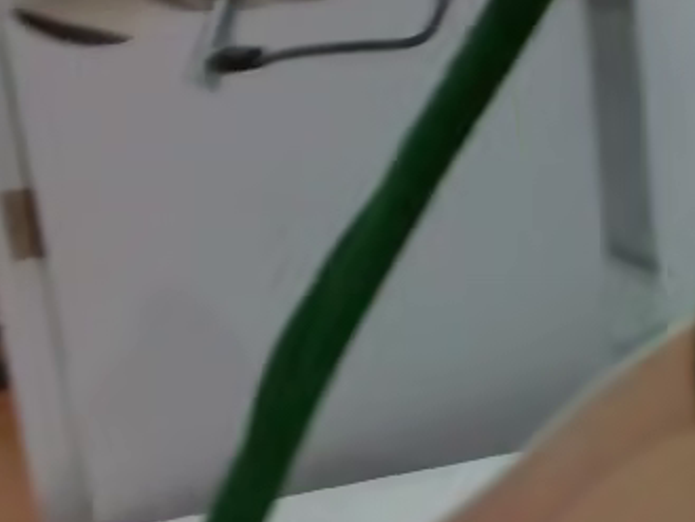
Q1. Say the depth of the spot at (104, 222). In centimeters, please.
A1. ~72.9 centimetres

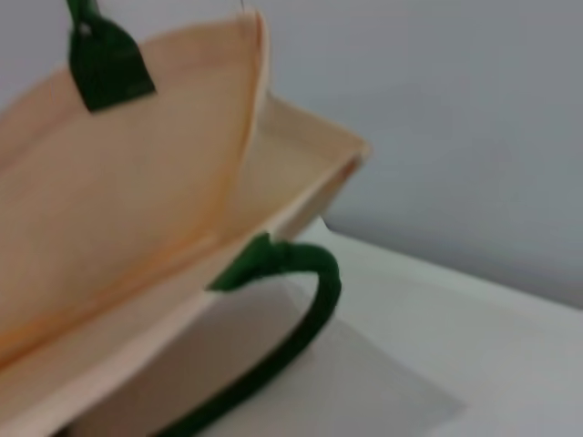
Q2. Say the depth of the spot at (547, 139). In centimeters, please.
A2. ~36.6 centimetres

